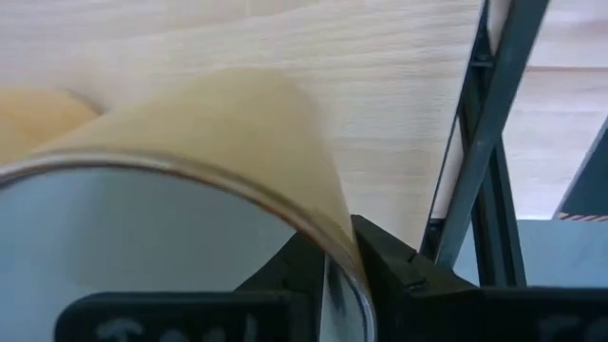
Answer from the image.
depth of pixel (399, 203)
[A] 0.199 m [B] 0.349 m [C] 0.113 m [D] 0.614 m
[A] 0.199 m
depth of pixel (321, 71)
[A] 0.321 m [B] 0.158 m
[B] 0.158 m
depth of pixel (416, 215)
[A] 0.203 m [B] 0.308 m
[A] 0.203 m
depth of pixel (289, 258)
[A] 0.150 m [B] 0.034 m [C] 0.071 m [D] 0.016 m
[C] 0.071 m
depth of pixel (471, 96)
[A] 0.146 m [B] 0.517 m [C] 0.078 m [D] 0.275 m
[A] 0.146 m
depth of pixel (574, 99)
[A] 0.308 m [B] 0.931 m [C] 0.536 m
[A] 0.308 m
